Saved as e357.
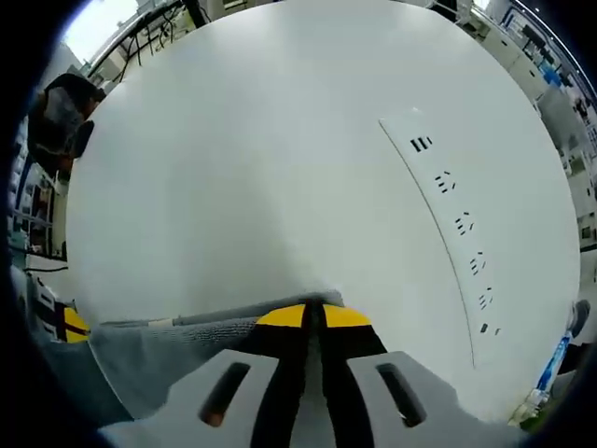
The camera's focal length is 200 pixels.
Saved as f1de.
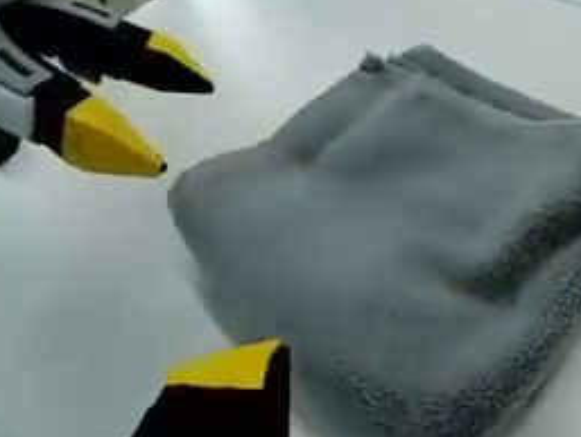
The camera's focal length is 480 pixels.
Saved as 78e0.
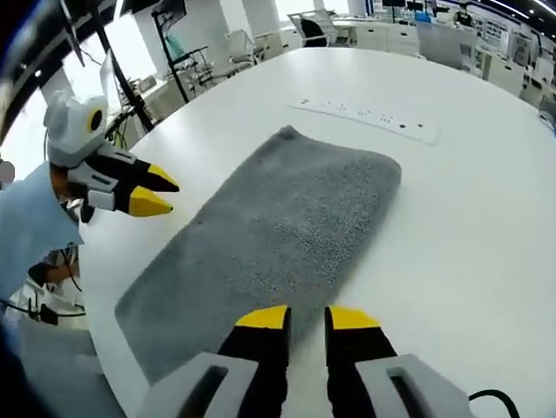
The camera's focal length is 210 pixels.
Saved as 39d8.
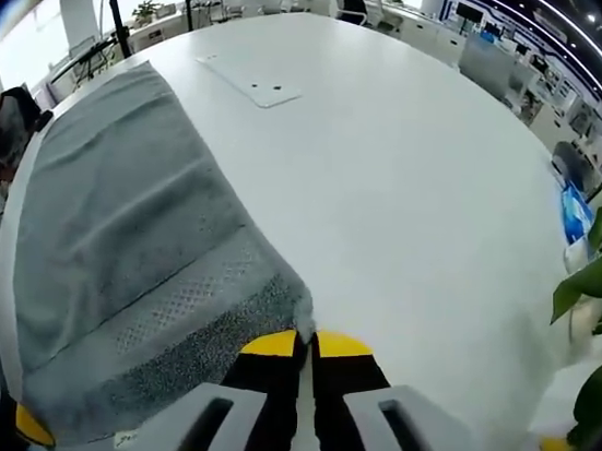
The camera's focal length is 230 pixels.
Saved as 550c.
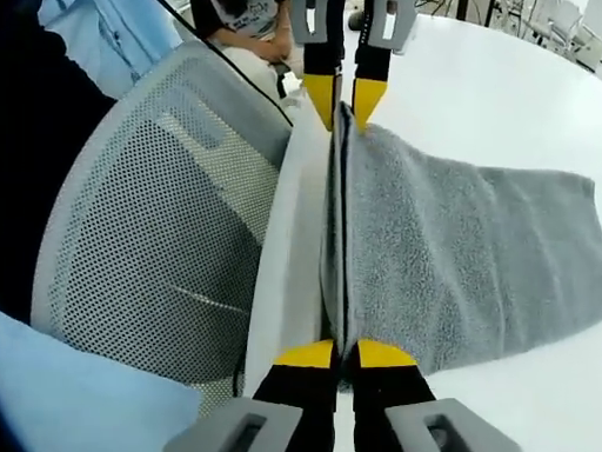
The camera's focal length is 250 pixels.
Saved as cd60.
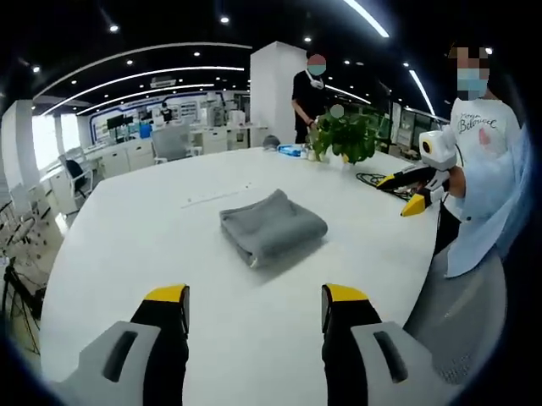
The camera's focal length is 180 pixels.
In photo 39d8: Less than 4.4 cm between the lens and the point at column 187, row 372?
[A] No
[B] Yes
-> [A] No
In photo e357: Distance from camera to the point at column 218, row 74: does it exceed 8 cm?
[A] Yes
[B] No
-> [A] Yes
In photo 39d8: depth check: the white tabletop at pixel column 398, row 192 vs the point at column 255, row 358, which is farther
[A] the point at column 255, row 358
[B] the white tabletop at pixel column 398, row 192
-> [B] the white tabletop at pixel column 398, row 192
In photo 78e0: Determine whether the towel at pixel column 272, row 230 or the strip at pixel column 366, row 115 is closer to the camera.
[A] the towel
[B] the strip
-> [A] the towel
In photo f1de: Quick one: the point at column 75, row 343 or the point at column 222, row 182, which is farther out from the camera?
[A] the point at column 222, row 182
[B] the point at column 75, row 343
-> [B] the point at column 75, row 343
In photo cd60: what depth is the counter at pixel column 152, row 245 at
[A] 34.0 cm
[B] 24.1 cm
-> [A] 34.0 cm
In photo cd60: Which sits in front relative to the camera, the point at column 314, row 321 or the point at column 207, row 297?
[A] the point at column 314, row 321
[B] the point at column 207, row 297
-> [A] the point at column 314, row 321
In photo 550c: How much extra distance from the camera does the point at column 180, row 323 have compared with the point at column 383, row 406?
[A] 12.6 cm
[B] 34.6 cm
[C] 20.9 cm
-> [A] 12.6 cm
